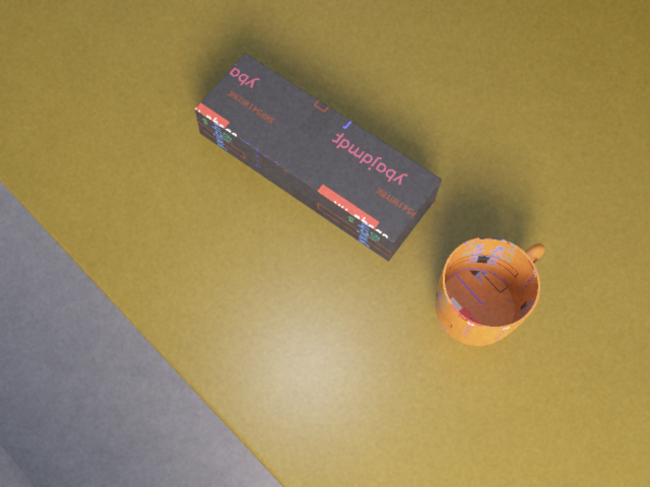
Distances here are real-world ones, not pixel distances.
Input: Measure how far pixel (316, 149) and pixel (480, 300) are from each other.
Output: approx. 8.3 inches
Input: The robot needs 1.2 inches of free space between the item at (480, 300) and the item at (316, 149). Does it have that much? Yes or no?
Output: yes
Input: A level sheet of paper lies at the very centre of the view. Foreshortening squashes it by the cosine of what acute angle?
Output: approx. 22 degrees
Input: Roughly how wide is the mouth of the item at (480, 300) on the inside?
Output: approx. 3.2 inches
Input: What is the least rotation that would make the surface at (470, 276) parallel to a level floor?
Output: approx. 2 degrees
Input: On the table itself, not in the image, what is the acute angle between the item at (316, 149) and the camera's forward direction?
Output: approx. 58 degrees
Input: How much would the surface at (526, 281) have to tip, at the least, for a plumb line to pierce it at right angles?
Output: approx. 88 degrees
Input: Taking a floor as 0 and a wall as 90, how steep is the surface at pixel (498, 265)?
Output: approx. 85 degrees
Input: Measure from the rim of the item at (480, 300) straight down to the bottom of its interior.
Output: approx. 2.8 inches
